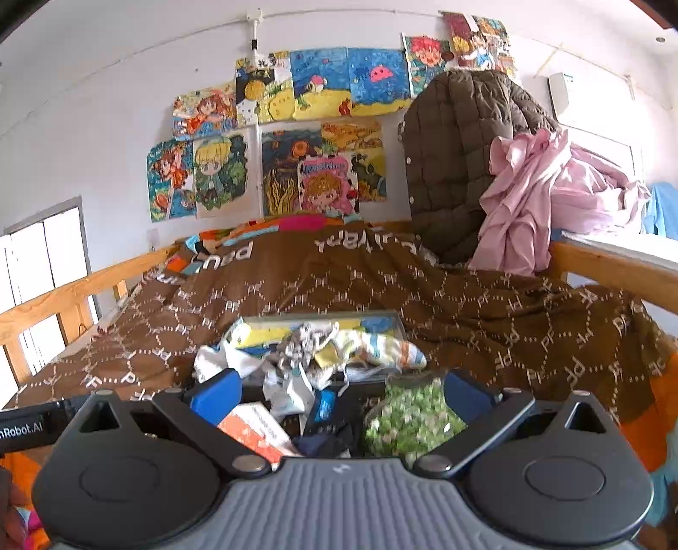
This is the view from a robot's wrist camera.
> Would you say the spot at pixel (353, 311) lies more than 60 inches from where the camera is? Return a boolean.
False
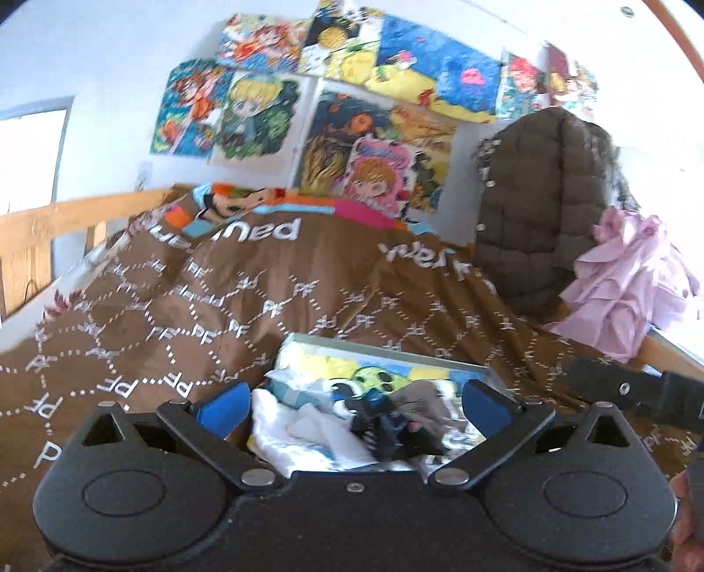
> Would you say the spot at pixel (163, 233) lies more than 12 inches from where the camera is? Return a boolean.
True
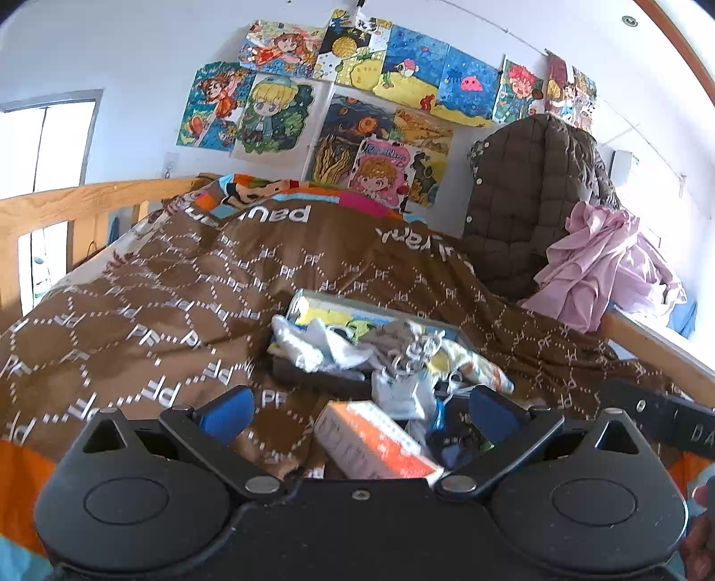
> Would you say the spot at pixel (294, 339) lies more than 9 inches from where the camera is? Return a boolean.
True
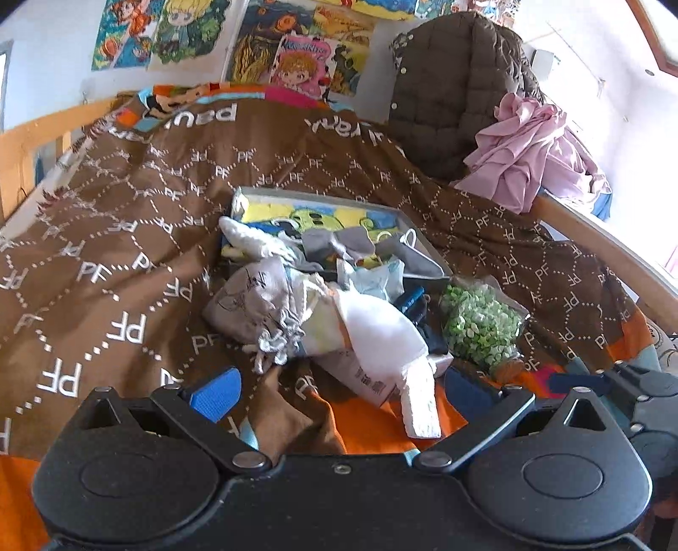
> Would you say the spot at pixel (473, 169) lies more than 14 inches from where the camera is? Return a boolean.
True
